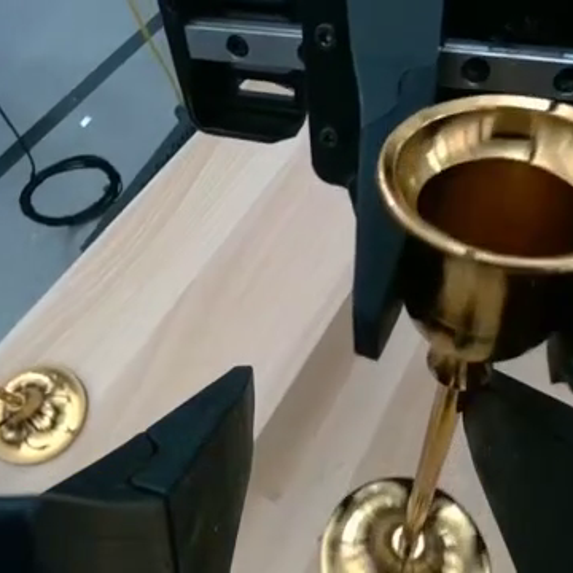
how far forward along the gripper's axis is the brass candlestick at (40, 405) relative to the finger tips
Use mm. 191 mm.
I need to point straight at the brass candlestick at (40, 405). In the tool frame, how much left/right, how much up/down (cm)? 18.3 cm to the left, 12.8 cm down.
